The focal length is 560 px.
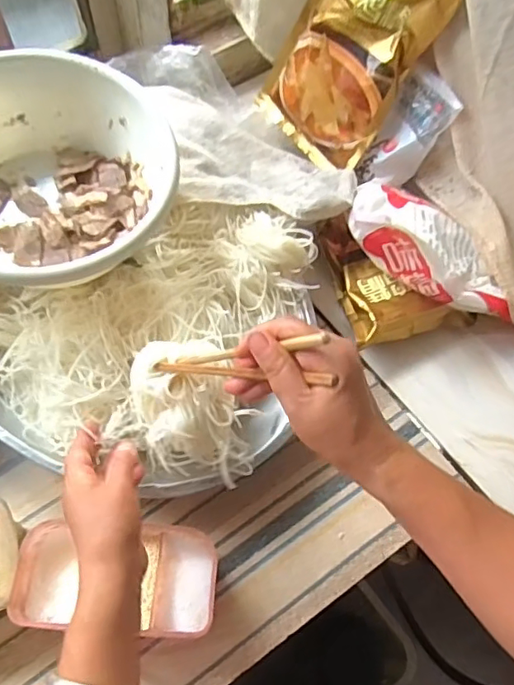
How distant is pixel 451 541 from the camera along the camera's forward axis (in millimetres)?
350

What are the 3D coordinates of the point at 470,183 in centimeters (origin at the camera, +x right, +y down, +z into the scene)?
(26.2, -19.0, 72.2)

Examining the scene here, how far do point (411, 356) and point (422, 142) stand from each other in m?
0.28

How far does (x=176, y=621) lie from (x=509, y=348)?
19.25 inches

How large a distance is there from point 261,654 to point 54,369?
1.101 ft

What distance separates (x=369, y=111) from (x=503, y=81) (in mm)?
186

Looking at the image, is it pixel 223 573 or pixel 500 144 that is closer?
pixel 223 573

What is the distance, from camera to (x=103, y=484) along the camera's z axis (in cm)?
40.5

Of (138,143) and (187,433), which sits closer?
(187,433)

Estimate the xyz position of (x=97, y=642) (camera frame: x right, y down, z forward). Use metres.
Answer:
(-0.105, 0.198, 0.348)

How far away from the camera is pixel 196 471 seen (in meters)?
0.53

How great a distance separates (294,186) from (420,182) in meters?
0.21

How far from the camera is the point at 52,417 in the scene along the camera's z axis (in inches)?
21.15

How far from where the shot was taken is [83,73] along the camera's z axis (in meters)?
0.60

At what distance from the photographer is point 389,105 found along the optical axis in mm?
737

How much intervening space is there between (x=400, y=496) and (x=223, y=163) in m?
0.46

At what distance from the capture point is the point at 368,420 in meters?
0.36

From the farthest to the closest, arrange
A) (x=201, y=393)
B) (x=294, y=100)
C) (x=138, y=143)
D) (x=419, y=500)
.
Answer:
1. (x=294, y=100)
2. (x=138, y=143)
3. (x=201, y=393)
4. (x=419, y=500)

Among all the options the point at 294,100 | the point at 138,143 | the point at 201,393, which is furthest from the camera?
the point at 294,100

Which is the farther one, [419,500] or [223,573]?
[223,573]

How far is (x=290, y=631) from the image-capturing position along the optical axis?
1.708 ft

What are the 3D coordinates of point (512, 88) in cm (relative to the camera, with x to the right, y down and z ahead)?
(25.1, -24.4, 58.8)

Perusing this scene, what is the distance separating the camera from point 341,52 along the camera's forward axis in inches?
29.00
